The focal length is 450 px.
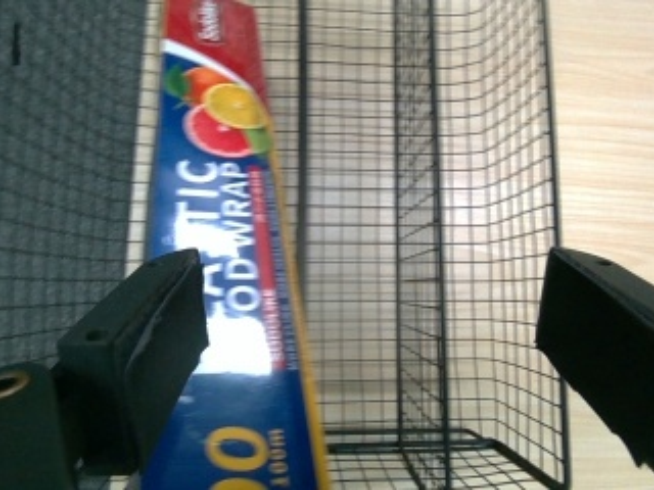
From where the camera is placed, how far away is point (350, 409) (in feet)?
1.074

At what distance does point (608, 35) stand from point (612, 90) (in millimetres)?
48

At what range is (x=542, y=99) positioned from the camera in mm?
357

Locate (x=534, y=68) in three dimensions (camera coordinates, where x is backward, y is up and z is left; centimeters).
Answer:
(-36.2, 14.5, -17.0)

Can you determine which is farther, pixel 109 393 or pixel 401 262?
pixel 401 262

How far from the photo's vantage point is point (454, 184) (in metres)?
0.346

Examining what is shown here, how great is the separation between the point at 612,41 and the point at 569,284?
38.6 centimetres

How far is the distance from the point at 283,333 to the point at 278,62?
26.1cm

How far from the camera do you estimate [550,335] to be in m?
0.094

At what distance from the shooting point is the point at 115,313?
0.224 feet

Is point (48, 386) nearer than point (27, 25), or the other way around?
point (48, 386)

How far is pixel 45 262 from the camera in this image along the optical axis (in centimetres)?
81.7

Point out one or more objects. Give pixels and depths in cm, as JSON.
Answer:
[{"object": "basket", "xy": [436, 205], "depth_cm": 19.3}]

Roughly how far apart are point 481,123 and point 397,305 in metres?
0.159

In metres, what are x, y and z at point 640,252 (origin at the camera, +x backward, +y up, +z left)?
(-0.354, -0.006, -0.252)

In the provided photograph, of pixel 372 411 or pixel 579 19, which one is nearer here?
pixel 372 411

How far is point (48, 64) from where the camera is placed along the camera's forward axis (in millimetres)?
869

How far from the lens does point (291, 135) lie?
336 millimetres
